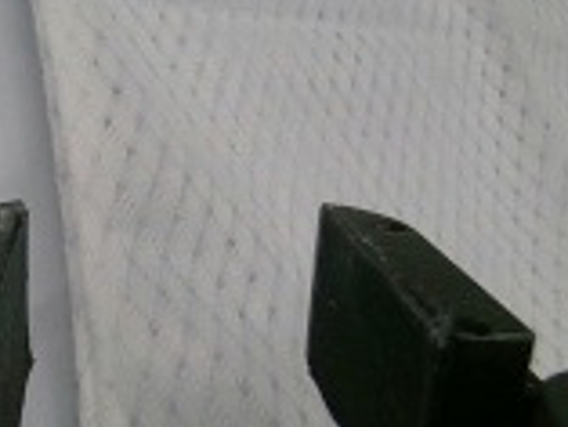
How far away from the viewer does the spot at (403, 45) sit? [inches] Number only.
8.7
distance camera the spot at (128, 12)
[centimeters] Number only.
17.5
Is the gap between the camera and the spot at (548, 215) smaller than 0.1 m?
No
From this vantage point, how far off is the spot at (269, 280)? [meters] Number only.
0.168
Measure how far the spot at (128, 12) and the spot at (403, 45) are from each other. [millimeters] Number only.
78
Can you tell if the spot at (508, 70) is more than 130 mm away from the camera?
Yes
